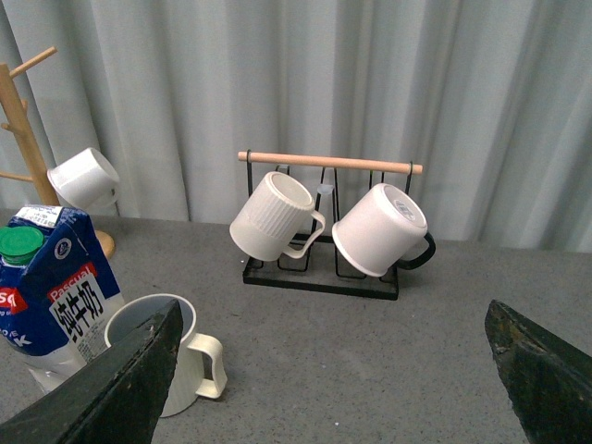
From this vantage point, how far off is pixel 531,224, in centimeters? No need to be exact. Roughly 64 centimeters.
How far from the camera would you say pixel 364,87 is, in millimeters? Approximately 598 millimeters.
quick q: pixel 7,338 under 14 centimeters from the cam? No.
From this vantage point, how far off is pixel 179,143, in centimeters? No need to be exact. Somewhere near 65 centimeters.
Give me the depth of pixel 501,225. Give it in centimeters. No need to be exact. That's 68 centimeters.
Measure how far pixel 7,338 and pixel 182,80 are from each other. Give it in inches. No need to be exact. Approximately 18 inches.
